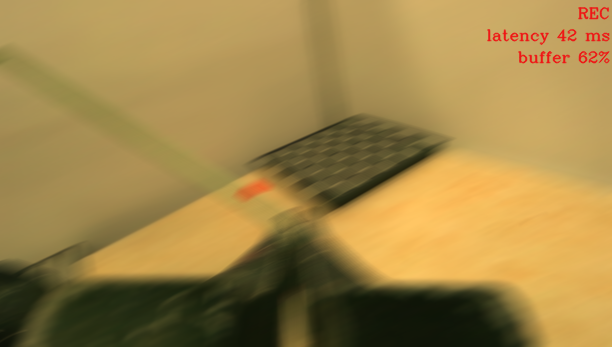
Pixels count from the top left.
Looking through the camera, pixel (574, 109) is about 499 millimetres away.
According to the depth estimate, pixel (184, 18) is 637 millimetres from the camera.
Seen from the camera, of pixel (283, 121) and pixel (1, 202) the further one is pixel (283, 121).
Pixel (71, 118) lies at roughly 570 millimetres from the camera.
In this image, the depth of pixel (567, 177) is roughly 544 millimetres.
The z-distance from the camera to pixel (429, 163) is 657 millimetres.
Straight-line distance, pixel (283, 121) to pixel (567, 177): 628 millimetres.
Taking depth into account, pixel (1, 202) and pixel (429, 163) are 809 millimetres apart.
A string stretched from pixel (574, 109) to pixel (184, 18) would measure 732 millimetres.
